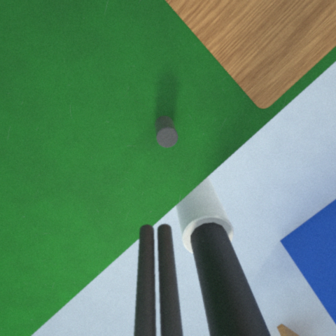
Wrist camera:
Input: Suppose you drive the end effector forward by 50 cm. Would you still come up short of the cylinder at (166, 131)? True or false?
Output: false
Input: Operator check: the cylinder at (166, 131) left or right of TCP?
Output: right
